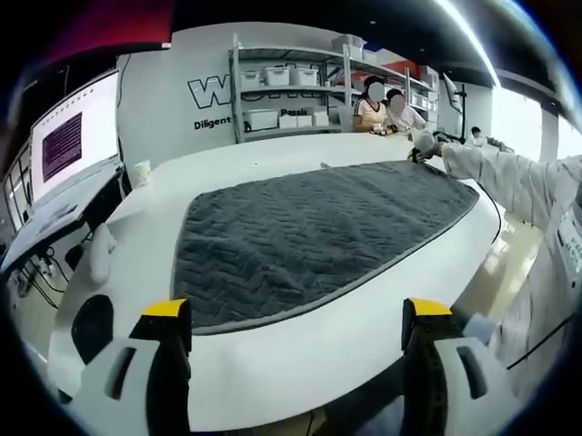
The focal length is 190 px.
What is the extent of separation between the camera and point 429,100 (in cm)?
291.6

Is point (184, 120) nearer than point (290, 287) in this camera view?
No

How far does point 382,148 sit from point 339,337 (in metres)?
0.869

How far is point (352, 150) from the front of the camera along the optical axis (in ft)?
2.401

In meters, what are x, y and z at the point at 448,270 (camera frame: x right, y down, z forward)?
(0.191, 0.065, 0.174)

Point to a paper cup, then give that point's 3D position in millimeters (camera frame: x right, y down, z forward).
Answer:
(141, 173), at (-559, -164, 524)

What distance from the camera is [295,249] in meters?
0.227

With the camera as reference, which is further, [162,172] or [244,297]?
[162,172]

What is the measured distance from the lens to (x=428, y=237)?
227 millimetres

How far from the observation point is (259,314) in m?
0.152

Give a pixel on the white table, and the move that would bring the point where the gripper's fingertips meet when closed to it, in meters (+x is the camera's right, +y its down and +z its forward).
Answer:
(273, 363), offset (-0.013, 0.060, -0.010)

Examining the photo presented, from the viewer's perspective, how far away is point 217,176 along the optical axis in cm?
51.5

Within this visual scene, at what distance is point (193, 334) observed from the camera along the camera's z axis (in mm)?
131

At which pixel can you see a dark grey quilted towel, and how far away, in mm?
(309, 236), 246 mm

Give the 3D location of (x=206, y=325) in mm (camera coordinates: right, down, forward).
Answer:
(-78, 96, 139)

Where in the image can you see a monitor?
(68, 145)

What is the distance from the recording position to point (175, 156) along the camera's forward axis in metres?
2.257

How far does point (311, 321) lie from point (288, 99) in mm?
3102

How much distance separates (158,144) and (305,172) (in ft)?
8.659

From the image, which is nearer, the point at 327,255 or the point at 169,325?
the point at 169,325

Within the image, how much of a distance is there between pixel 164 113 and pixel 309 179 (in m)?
2.696
